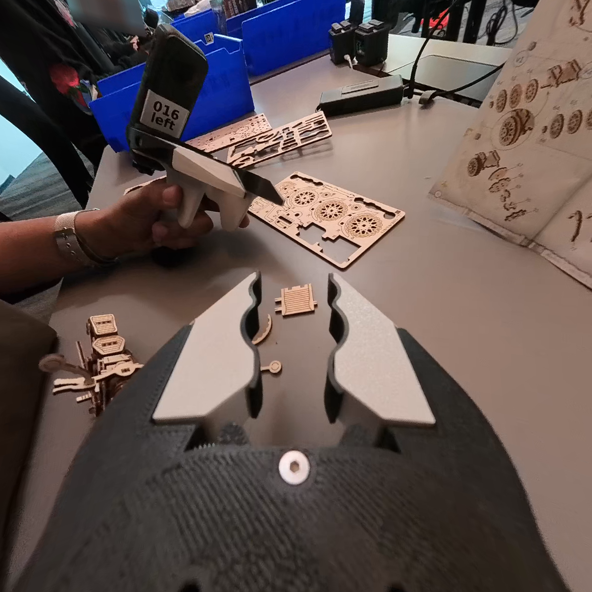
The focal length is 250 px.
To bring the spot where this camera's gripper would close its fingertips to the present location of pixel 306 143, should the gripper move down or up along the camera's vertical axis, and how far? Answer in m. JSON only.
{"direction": "up", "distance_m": 0.201}

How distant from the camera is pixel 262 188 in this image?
0.21 m

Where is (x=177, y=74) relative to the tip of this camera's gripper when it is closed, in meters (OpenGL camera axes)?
(-0.108, 0.188, -0.074)

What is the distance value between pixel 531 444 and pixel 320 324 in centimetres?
13.3

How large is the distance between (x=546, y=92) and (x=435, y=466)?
23.9cm

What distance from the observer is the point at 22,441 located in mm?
188

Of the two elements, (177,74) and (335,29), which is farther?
(335,29)

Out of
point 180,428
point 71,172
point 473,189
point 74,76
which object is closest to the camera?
point 180,428

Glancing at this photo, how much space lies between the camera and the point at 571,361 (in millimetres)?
144

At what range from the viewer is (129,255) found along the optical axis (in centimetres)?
31.0

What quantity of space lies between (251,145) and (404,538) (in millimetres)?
483

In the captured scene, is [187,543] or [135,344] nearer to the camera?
[187,543]

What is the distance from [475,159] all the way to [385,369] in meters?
0.22

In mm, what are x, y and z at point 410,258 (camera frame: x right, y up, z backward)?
(98, 32, -212)

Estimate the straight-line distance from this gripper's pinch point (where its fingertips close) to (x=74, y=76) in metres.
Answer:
1.06

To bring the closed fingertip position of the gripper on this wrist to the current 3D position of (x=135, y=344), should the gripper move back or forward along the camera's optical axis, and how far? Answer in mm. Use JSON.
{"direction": "forward", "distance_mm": 70}

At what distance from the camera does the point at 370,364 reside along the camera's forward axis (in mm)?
77

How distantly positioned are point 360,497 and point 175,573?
32mm

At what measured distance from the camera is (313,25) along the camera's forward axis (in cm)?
63.2

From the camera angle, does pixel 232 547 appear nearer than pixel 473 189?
Yes

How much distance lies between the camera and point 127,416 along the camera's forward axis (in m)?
0.06

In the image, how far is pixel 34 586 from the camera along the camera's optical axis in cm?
3.9

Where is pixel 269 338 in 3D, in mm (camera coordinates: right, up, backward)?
(-21, -34, -197)

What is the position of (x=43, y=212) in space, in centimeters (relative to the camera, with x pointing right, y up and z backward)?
(-241.2, 79.7, -237.4)

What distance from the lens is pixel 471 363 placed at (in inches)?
6.09

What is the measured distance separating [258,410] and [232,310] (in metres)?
0.07

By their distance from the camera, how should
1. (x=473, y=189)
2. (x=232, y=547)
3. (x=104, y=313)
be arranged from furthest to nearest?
(x=104, y=313)
(x=473, y=189)
(x=232, y=547)
